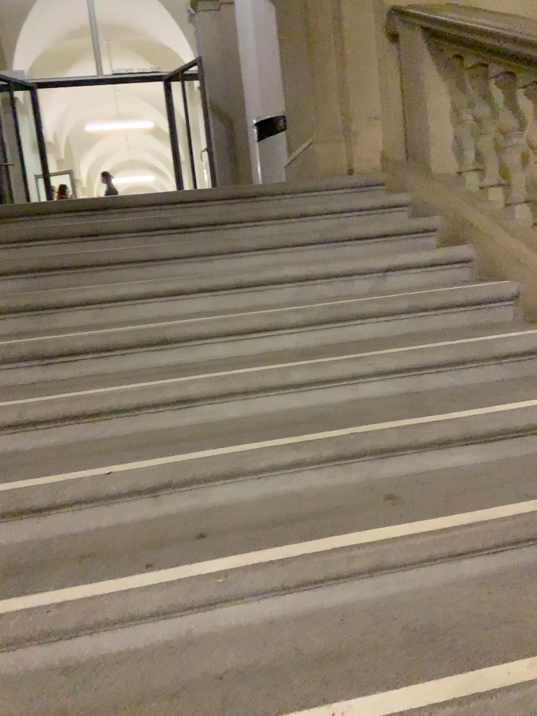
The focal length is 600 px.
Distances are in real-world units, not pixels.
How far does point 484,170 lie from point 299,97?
1480mm

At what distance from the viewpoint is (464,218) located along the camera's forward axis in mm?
2732

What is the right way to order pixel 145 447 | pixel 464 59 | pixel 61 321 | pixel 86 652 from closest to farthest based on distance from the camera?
1. pixel 86 652
2. pixel 145 447
3. pixel 61 321
4. pixel 464 59

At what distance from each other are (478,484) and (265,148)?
3831mm

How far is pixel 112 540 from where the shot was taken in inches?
57.4

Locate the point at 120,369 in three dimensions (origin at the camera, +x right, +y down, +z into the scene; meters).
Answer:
(-0.50, 0.07, 2.03)

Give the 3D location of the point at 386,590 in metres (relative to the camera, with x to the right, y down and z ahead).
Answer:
(0.27, 0.55, 1.37)

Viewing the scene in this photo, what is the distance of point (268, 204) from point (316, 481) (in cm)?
195

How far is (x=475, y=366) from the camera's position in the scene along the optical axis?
204 centimetres

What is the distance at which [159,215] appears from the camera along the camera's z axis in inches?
123

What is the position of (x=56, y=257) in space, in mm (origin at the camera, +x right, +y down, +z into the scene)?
(-962, -422, 2711)

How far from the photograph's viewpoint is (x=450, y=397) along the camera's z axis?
1912mm

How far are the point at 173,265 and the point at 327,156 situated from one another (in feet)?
5.15

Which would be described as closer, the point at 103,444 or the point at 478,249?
the point at 103,444

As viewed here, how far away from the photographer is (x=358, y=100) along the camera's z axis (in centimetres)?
351

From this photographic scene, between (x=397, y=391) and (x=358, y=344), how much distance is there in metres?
0.26

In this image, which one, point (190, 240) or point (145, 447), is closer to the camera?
point (145, 447)

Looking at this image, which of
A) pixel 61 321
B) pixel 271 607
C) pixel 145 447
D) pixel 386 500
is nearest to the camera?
pixel 271 607

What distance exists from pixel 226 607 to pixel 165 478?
1.31ft

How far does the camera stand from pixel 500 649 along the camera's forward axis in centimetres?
117

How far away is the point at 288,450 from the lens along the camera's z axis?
1640mm

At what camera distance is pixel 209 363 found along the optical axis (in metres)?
2.06

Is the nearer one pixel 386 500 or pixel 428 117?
pixel 386 500
